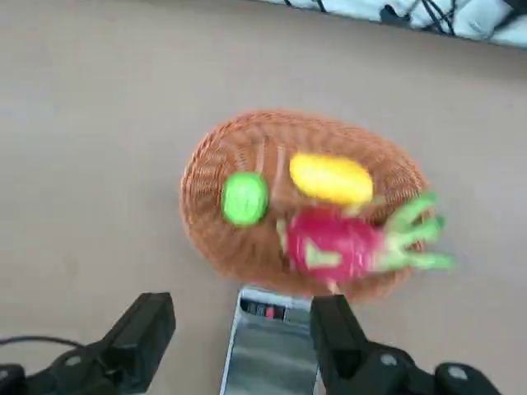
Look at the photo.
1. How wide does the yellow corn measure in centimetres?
6.1
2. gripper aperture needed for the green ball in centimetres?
6.1
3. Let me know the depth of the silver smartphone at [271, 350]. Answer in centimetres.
49.5
